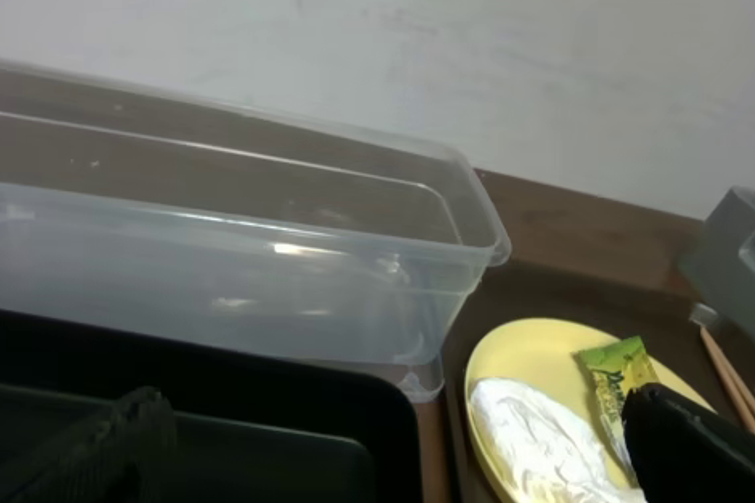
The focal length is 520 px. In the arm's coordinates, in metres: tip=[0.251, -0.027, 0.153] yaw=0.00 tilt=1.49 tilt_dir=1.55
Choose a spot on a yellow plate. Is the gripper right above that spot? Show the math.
Yellow plate: at (526, 351)
Spot straight below the gripper: below the image
Offset right in the image ≈ 0.143 m
Offset up in the image ≈ 0.207 m
Image right, in the arm's axes = (cos(yaw), sin(yaw)) = (cos(0.00), sin(0.00)) = (1.000, 0.000)
Image up, in the arm's axes = (-sin(yaw), cos(yaw)) = (0.000, 1.000)
Move = offset right × image right + offset up × image up = 0.143 × (1.000, 0.000) + 0.207 × (0.000, 1.000) = (0.143, 0.207) m
Target = tip + move = (0.251, -0.027) + (0.143, 0.207) = (0.394, 0.180) m
Length of the move = √(0.143² + 0.207²) = 0.252 m
Lined up (within 0.02 m)? 0.252 ≥ 0.02, so no
